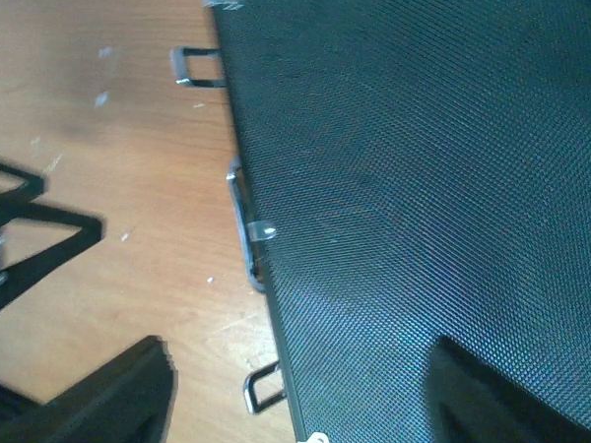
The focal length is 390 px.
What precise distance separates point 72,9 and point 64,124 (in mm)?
100

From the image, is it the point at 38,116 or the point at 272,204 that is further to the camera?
the point at 38,116

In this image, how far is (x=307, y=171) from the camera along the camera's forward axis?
0.699ft

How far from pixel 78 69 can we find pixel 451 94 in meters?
0.316

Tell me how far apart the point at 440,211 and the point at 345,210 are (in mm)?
49

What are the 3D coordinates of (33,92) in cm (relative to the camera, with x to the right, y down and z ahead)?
(-24.8, -12.3, 35.9)

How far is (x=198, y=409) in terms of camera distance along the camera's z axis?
0.335m

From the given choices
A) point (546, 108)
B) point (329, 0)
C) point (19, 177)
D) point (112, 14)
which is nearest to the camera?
point (546, 108)

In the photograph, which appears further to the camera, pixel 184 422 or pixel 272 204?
pixel 184 422

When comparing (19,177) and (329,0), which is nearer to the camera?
(329,0)

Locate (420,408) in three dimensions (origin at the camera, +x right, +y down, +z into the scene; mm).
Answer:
(66, 99, 205)

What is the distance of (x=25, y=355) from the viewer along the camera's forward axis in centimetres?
40.7

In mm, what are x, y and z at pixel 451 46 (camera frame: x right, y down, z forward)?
(77, -86, 189)

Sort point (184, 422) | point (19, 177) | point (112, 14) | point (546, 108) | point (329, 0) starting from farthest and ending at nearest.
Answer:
point (184, 422) > point (112, 14) > point (19, 177) > point (329, 0) > point (546, 108)

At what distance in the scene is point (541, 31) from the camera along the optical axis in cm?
18.1

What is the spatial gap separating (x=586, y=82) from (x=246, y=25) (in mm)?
173

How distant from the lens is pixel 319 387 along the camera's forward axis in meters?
0.225

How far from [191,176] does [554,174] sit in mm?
244

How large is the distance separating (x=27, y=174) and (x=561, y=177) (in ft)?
1.107

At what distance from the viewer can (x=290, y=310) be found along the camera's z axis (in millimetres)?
226

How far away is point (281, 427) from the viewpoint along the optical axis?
1.014 ft

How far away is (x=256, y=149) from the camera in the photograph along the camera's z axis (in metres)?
0.222

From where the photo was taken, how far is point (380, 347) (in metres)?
0.210
